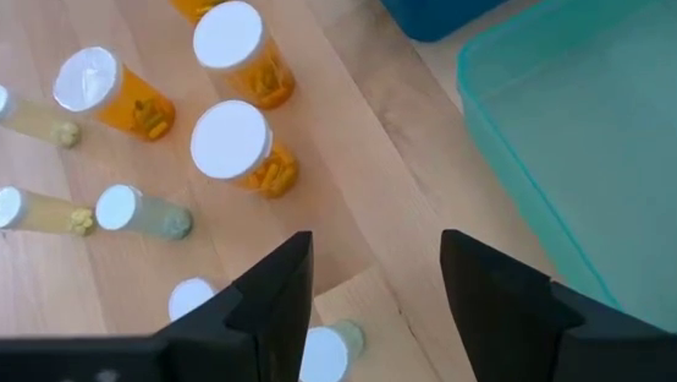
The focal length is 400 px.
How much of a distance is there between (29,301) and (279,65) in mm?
248

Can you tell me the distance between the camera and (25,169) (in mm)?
319

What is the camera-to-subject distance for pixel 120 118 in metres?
0.261

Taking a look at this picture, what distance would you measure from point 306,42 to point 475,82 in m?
0.128

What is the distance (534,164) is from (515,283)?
0.179m

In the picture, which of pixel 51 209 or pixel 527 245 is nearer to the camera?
pixel 527 245

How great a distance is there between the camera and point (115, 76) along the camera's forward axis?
236mm

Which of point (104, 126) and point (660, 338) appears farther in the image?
point (104, 126)

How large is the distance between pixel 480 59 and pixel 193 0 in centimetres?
19.5

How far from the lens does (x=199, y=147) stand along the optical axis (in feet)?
0.680

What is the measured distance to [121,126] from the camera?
271mm

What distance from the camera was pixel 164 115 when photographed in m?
0.288

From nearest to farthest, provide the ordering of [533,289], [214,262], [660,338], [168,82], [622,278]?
[660,338], [533,289], [622,278], [214,262], [168,82]

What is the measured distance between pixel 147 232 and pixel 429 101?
0.635 ft

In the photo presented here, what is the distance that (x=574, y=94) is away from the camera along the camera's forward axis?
23.3 cm

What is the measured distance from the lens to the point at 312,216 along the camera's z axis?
254 mm

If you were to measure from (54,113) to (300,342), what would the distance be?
319 mm

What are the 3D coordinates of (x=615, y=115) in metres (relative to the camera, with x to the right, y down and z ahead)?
(0.161, -0.044, 0.225)

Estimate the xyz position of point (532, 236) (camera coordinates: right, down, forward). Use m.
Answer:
(0.109, 0.026, 0.221)

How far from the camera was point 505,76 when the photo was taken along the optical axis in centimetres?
23.4

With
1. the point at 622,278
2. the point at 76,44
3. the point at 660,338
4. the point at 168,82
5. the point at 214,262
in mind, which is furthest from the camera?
the point at 76,44

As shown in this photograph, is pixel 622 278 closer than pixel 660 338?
No

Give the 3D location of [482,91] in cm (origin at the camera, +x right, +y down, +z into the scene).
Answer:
(8.9, -6.1, 24.1)
